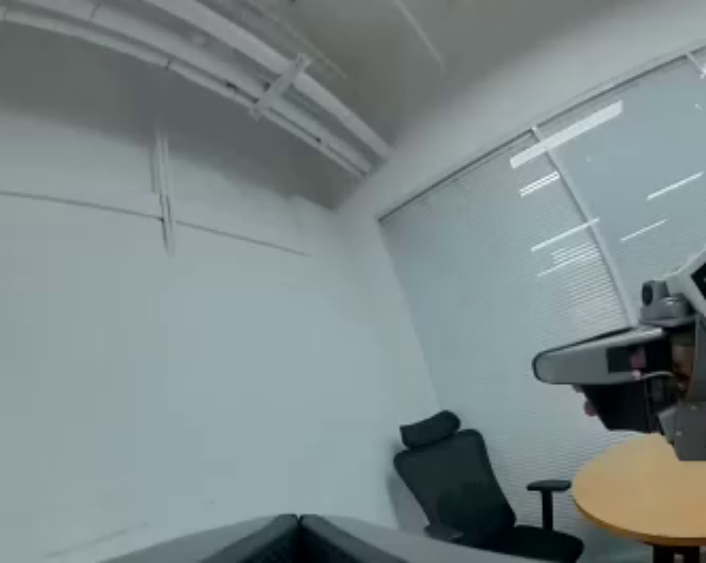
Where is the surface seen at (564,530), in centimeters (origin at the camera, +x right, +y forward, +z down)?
(118.6, 124.5, 121.8)

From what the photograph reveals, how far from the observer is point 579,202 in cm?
155.5

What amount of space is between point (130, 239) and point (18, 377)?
0.624m

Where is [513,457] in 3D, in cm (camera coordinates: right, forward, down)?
(90.3, 150.1, 90.1)

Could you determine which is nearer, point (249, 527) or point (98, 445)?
point (249, 527)

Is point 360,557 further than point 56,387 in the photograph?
No

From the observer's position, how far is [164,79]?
1.656 m

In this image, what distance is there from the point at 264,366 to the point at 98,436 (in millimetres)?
693

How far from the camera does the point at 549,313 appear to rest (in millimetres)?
1573

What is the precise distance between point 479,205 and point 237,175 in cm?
136.8

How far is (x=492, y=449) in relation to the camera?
5.157 feet

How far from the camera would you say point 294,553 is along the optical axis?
0.260 feet

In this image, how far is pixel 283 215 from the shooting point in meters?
1.914

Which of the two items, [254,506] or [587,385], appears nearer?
[587,385]

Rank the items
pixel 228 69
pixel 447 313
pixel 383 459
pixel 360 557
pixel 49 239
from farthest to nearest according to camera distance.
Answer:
pixel 447 313, pixel 383 459, pixel 228 69, pixel 49 239, pixel 360 557

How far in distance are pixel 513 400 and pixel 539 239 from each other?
0.861 metres

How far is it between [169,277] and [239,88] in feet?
3.166

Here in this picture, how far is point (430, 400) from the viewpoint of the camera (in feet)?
5.891

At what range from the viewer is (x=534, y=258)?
1.660 meters

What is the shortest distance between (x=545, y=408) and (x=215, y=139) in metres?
2.317

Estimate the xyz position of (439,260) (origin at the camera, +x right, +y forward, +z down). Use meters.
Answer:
(0.515, 1.962, -0.135)

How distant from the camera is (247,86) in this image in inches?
55.56

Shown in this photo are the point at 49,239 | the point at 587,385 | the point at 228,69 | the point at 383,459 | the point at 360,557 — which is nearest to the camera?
the point at 360,557
